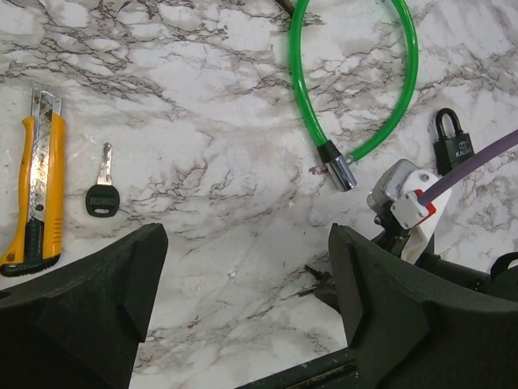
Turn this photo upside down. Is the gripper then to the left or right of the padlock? right
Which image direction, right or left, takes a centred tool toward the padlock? right
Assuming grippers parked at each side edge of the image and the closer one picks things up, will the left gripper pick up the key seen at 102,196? yes
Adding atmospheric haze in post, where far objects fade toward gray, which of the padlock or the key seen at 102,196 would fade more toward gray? the padlock
